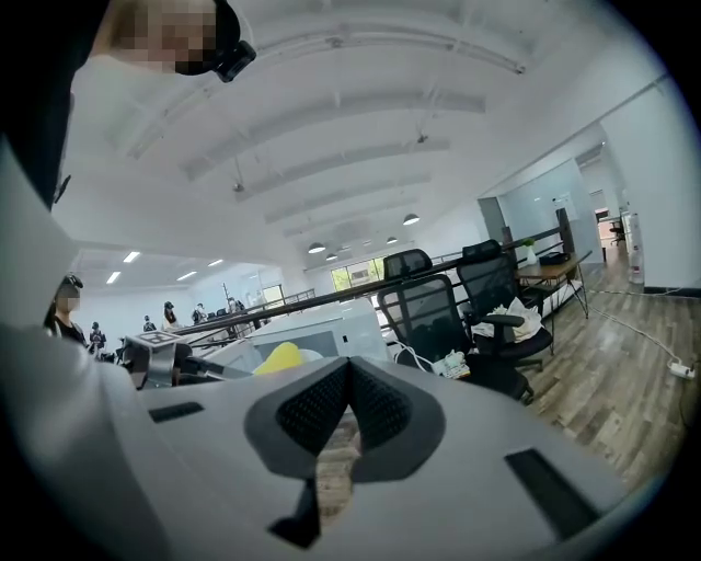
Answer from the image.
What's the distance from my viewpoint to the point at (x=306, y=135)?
About 2.37 meters
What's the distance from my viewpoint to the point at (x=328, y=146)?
About 2.82 meters
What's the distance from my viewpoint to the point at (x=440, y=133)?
About 2.63 meters
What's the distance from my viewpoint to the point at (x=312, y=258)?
About 5.58 meters
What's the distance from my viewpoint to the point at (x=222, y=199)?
About 3.04 meters
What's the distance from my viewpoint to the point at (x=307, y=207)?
About 4.59 meters
